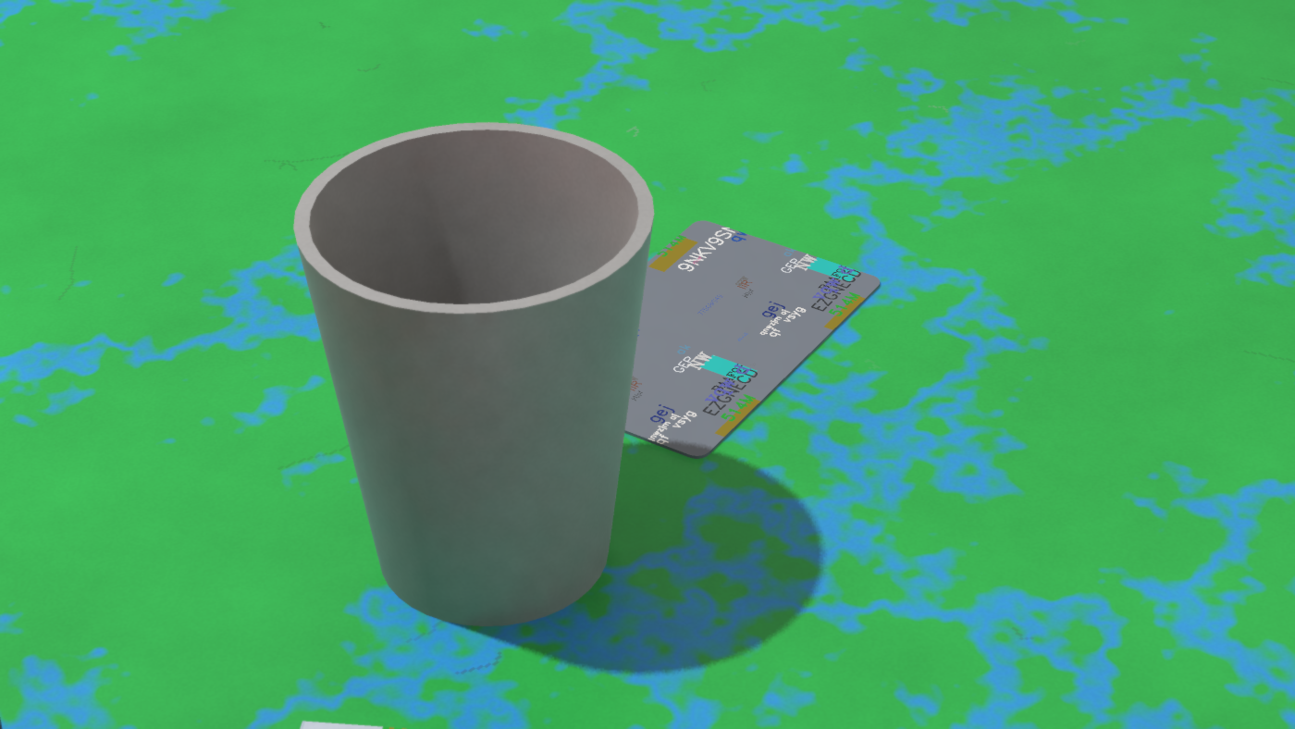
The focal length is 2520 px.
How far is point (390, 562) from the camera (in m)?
0.522
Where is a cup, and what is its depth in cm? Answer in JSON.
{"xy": [482, 386], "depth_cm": 47.6}
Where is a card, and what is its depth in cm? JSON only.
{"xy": [728, 331], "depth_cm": 60.6}
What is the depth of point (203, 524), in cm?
54.9
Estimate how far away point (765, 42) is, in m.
0.727
